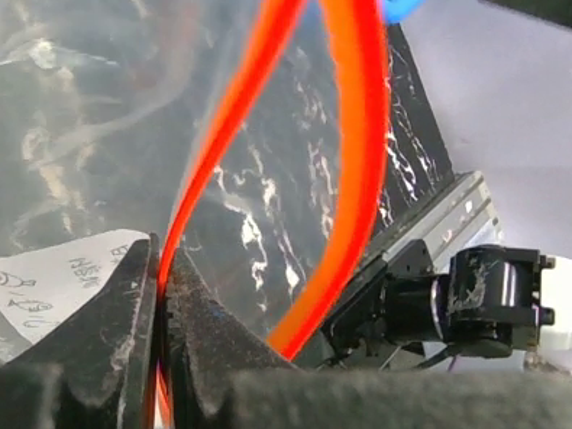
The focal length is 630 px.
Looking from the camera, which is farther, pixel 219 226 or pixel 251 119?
pixel 251 119

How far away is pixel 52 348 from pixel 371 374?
5.8 centimetres

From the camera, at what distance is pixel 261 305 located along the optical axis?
0.516m

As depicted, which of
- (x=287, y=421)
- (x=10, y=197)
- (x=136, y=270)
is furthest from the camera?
(x=10, y=197)

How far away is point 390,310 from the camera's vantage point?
0.616 meters

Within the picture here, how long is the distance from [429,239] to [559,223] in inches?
7.70

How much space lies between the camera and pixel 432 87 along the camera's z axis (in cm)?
82.5

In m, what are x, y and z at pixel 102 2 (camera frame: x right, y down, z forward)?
(-0.132, -0.154, 0.430)

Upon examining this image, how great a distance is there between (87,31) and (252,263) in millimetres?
223

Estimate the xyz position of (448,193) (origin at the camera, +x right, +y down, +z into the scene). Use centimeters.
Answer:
(18.9, -2.7, 79.7)

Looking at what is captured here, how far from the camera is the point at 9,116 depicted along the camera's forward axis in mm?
362

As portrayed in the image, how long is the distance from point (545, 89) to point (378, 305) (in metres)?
0.339

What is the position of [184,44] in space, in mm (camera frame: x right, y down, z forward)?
(-81, -136, 490)

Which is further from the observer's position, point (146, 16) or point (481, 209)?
point (481, 209)

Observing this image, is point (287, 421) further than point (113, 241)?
No

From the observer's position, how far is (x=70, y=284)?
382 mm

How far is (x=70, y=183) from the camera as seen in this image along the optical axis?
0.390 metres

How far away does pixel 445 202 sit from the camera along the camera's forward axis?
78.1cm

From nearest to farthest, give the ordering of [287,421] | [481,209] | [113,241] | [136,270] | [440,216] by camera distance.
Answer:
1. [287,421]
2. [136,270]
3. [113,241]
4. [440,216]
5. [481,209]

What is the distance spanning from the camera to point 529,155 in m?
0.809

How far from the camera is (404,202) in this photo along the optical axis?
2.341ft

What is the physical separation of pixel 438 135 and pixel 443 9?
150 mm

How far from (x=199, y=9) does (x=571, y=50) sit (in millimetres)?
438
